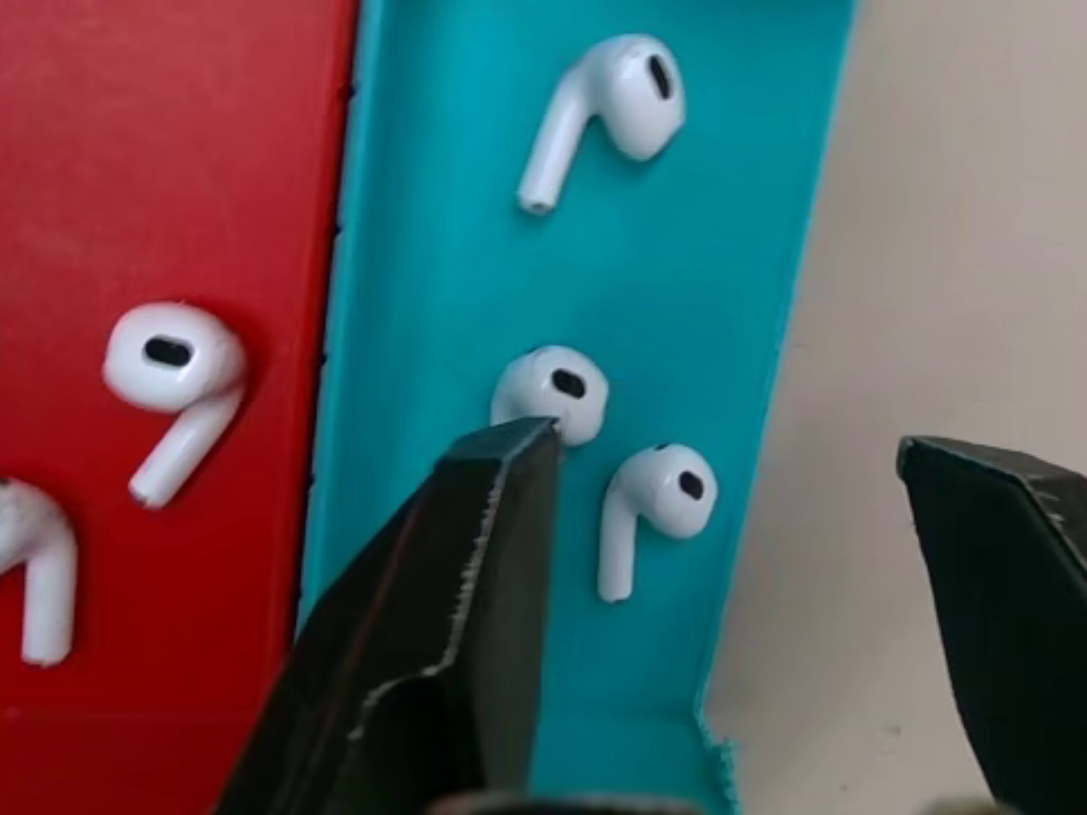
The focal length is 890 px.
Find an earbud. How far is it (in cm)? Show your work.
Pixel: (174, 358)
Edges: (160, 303), (197, 467)
Size in pixels = sqrt((197 - 160)^2 + (467 - 303)^2) = 168 px
True size: about 2.4 cm
Depth = focal length * true size / size in pixels = 890 * 2.4 / 168 = 12.7 cm
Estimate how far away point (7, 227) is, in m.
0.12
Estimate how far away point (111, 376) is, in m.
0.12
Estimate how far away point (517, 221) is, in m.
0.14
